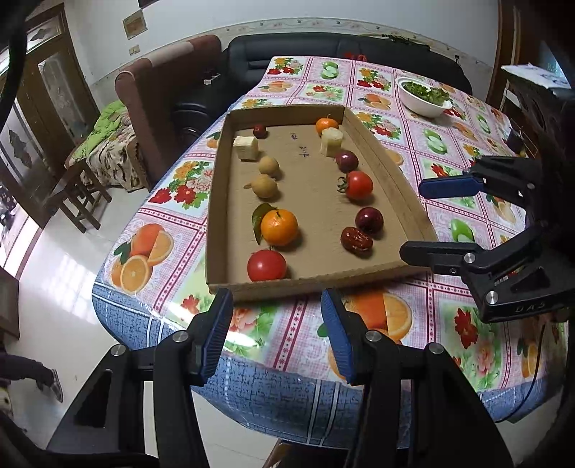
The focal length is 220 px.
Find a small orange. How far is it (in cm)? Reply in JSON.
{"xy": [326, 125], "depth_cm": 29.7}
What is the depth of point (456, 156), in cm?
29.5
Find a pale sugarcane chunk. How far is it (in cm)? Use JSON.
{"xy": [246, 148], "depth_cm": 27.3}
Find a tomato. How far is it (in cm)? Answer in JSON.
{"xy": [267, 265], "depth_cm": 17.0}
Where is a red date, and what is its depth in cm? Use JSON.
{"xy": [356, 240], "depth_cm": 19.1}
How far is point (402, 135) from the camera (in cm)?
32.9
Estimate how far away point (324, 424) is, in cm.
12.4
